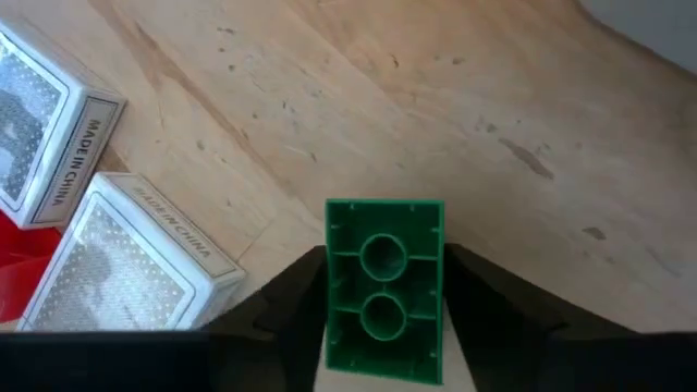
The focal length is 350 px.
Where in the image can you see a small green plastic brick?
(383, 285)

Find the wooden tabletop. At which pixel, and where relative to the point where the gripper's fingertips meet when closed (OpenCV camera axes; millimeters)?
[457,120], offset (23, -43, 1)

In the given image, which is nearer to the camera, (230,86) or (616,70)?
(616,70)

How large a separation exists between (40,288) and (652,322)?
0.213 m

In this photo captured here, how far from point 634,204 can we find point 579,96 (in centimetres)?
3.4

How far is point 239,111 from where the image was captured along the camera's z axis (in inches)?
5.24

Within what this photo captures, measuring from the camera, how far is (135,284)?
0.416 feet

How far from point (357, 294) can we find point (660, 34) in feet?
0.353

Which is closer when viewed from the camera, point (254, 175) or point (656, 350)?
point (656, 350)

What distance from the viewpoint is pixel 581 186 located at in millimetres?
101

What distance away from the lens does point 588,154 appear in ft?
0.330

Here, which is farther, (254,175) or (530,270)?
(254,175)

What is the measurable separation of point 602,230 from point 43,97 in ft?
0.667

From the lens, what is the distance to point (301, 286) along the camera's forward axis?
0.075 metres

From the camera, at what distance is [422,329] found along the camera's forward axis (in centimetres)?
9.6

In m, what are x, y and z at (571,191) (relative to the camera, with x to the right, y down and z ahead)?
(0.065, -0.002, 0.102)

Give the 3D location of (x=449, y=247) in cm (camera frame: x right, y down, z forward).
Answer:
(2.9, 1.4, 10.3)

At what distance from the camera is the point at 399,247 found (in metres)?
0.096

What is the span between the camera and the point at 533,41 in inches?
4.09
